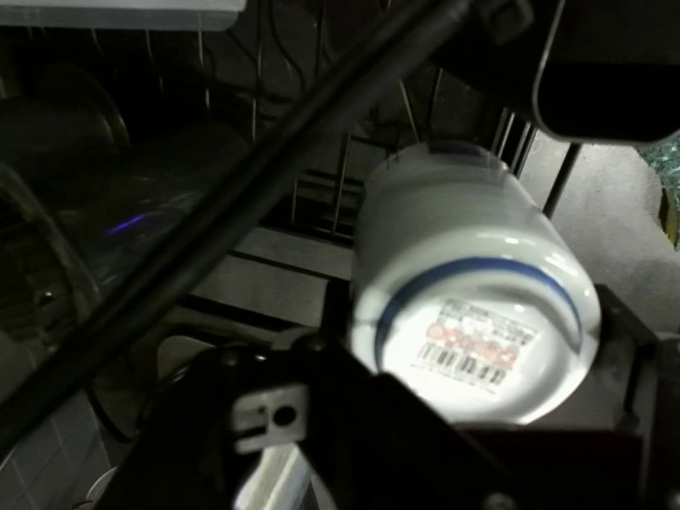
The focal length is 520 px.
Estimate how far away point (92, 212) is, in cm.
21.8
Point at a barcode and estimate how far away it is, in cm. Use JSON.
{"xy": [462, 365], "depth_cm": 14.4}
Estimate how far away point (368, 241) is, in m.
0.153
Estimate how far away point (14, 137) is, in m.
0.253
